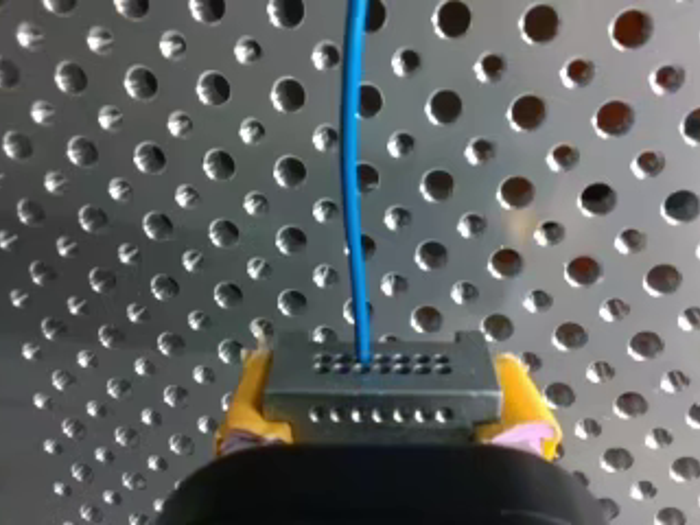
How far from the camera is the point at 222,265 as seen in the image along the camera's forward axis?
19.5cm

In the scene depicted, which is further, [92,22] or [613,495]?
[613,495]

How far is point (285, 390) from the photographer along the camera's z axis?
0.371ft

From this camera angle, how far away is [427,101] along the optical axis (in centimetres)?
16.4

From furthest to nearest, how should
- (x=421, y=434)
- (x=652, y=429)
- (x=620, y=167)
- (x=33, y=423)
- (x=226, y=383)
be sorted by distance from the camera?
(x=33, y=423) > (x=226, y=383) > (x=652, y=429) > (x=620, y=167) > (x=421, y=434)

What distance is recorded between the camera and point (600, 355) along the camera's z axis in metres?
0.182

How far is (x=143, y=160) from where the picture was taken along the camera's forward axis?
0.618 feet

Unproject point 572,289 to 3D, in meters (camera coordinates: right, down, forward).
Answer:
(0.060, 0.007, 0.176)

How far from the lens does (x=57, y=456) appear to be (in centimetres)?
24.2

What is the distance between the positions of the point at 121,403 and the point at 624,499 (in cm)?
16.7

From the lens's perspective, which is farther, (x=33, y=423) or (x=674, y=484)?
(x=33, y=423)

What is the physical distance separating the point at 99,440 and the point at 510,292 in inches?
6.05

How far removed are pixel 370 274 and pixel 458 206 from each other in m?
0.032

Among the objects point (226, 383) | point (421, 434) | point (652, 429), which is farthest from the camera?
point (226, 383)

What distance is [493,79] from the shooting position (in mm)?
159

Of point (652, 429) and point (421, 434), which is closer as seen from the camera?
point (421, 434)

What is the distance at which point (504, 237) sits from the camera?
174 mm

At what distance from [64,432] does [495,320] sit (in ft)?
0.515

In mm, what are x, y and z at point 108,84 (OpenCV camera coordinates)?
(-64, -47, 180)

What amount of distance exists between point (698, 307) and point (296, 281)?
0.110 metres

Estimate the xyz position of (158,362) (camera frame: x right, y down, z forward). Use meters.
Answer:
(-0.062, 0.032, 0.215)

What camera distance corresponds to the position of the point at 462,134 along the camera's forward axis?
16.6cm

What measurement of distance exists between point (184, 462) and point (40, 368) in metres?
0.058
